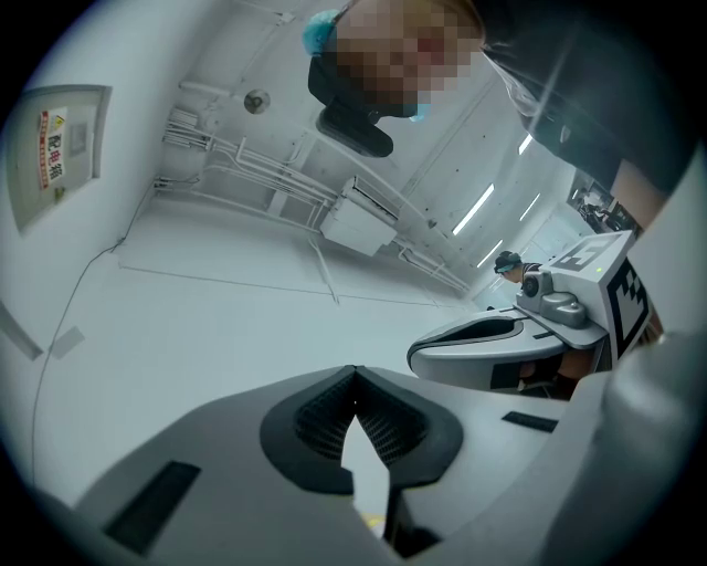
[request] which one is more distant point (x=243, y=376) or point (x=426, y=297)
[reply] Point (x=426, y=297)
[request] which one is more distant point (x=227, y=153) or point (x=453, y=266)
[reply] Point (x=453, y=266)
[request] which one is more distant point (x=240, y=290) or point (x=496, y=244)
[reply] Point (x=496, y=244)
